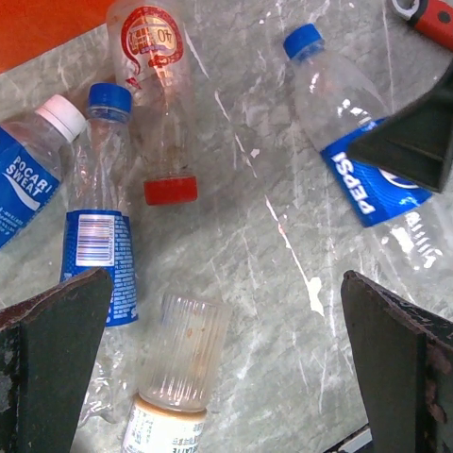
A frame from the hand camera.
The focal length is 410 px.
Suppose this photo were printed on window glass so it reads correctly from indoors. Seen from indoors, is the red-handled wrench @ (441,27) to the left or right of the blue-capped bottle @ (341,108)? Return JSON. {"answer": "right"}
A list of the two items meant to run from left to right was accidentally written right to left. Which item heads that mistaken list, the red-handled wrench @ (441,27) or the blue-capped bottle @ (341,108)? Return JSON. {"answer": "the red-handled wrench"}
